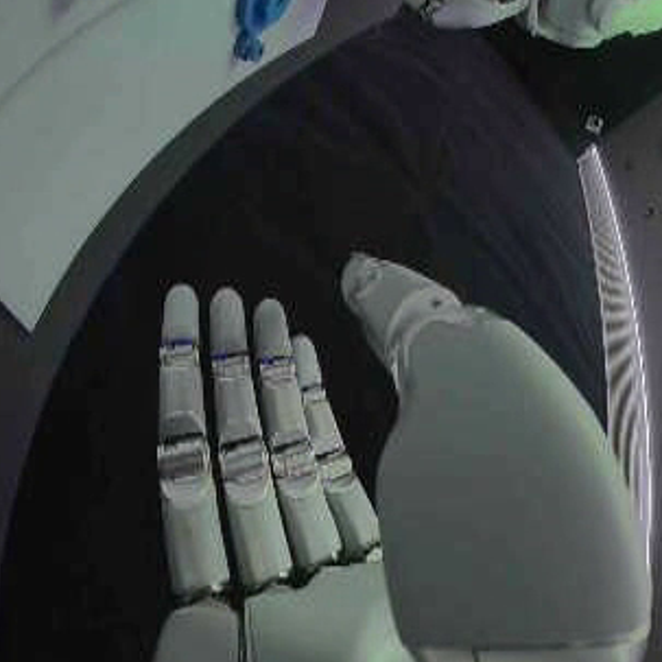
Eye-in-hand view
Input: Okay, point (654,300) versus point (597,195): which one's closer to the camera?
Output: Point (654,300).
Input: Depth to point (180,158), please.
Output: 24.9 cm.
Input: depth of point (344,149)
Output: 86.0 cm.
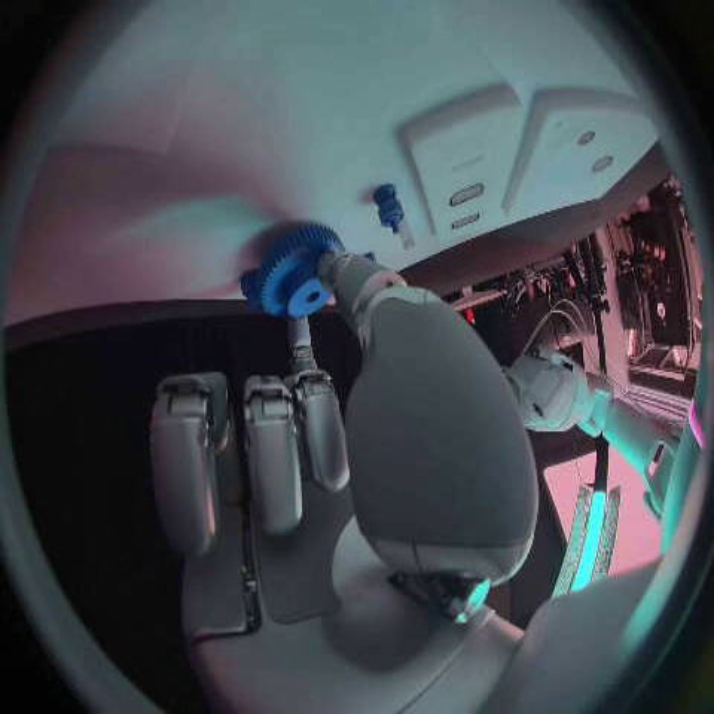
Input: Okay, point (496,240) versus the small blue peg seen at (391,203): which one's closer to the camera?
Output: The small blue peg seen at (391,203).
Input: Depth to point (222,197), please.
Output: 6.4 cm.
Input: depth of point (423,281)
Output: 32.4 cm.
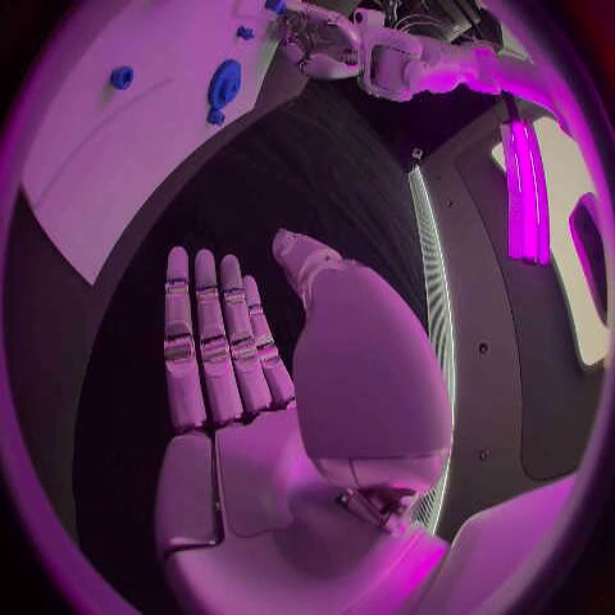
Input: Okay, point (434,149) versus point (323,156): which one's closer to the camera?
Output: Point (323,156).
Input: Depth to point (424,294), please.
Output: 138.4 cm.
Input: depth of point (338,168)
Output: 110.5 cm.
